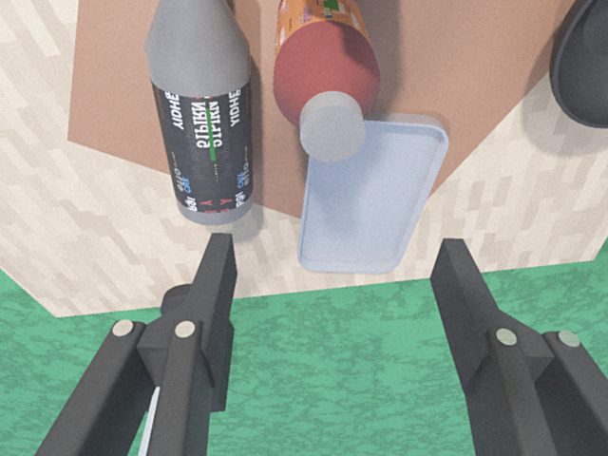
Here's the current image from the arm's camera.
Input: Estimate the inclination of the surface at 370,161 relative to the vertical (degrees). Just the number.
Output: 90
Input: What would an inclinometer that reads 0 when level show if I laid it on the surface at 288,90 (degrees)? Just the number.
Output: 62
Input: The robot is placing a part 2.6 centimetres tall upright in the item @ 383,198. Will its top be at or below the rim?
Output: No.
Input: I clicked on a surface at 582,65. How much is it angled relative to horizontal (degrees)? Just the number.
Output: 33
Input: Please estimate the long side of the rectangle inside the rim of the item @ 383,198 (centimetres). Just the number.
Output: 19.9
